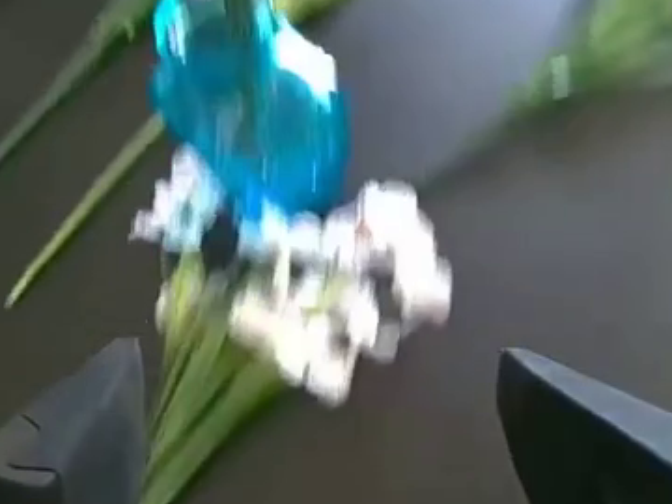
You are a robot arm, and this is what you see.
Depth to the white blossoms at [314, 290], please.
Answer:
29.5 cm.
Depth to the point at [555, 182], please.
Answer:
32.4 cm.
Depth to the point at [288, 62], please.
Answer:
25.3 cm.
Depth to the point at [223, 23], please.
Answer:
23.1 cm.
Depth to the point at [187, 163], please.
Answer:
35.8 cm.
Depth to the point at [432, 174], please.
Answer:
33.4 cm.
Estimate the distance between the camera and the point at [254, 107].
Answer:
25.3 cm.
How far is the point at [641, 77] from me, looking through this camera?
Answer:
34.2 cm.
